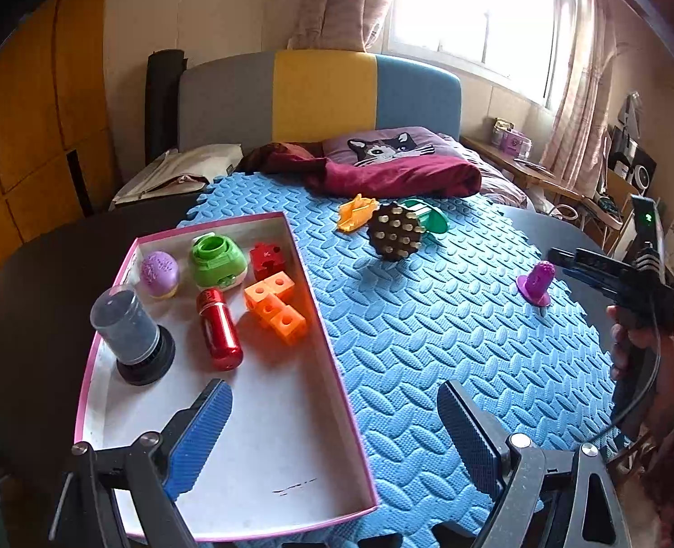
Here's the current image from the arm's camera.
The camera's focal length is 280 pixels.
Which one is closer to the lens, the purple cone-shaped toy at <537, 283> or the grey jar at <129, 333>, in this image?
the grey jar
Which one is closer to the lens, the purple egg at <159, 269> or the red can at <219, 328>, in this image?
the red can
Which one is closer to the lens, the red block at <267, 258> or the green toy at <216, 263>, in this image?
the green toy
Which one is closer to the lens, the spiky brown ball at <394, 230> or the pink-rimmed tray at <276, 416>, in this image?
the pink-rimmed tray
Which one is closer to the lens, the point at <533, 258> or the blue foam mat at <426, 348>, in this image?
the blue foam mat at <426, 348>
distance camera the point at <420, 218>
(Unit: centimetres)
33.3 centimetres
